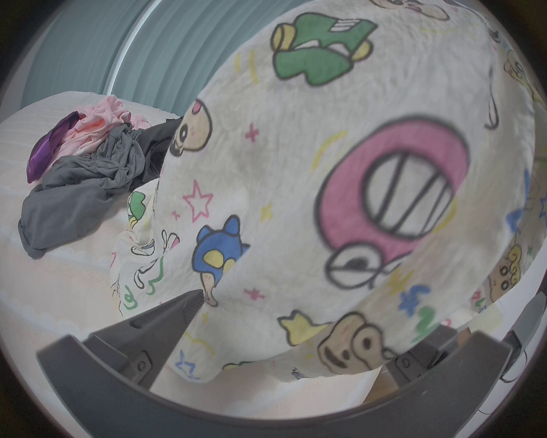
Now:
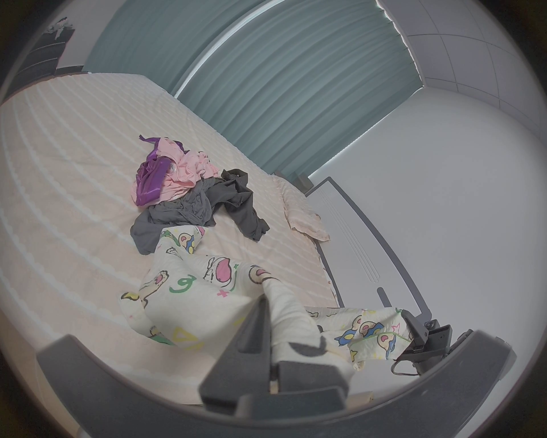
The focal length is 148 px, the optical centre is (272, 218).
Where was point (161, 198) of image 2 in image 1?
[58, 157]
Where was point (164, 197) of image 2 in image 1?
[61, 154]
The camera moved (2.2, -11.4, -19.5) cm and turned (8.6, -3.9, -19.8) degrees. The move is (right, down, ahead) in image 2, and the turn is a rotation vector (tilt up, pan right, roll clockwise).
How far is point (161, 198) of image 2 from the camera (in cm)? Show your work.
Same point in image 1: (58, 157)
Lens distortion: too large to triangulate
Depth ≈ 29.3 cm
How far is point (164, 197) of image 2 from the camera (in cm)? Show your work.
Same point in image 1: (61, 154)
Lens distortion: too large to triangulate
Depth ≈ 29.9 cm
